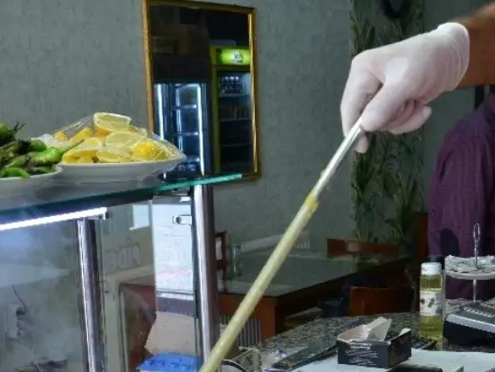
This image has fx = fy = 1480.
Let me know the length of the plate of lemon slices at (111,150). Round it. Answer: 0.2 meters
